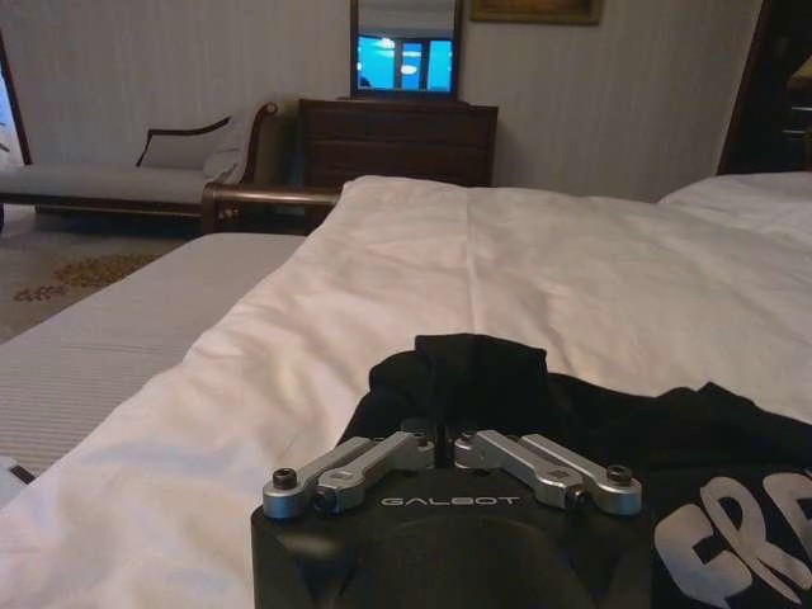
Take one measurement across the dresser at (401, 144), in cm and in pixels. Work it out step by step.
Real span ≈ 109.3 cm
Opposite edges: (303, 143), (493, 146)
Span in the image = √((493 - 303)² + (146 - 143)²) = 190 px
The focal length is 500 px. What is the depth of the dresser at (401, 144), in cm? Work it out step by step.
Distance = focal length · real span / span in the image = 500 · 109.3 / 190 = 287.6 cm
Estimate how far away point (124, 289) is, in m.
1.075
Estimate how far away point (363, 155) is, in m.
2.894
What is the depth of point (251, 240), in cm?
150.7
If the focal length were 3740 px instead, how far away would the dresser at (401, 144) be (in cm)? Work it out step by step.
Distance = focal length · real span / span in the image = 3740 · 109.3 / 190 = 2151.5 cm
